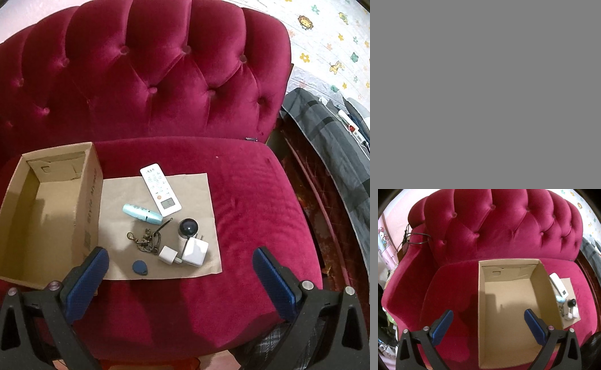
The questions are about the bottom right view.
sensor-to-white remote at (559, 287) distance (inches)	11
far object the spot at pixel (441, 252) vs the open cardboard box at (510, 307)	spot at pixel (441, 252)
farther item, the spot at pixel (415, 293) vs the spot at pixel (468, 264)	spot at pixel (468, 264)
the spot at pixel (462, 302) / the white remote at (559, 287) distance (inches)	17
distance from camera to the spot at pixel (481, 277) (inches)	10
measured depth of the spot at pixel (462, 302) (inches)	12
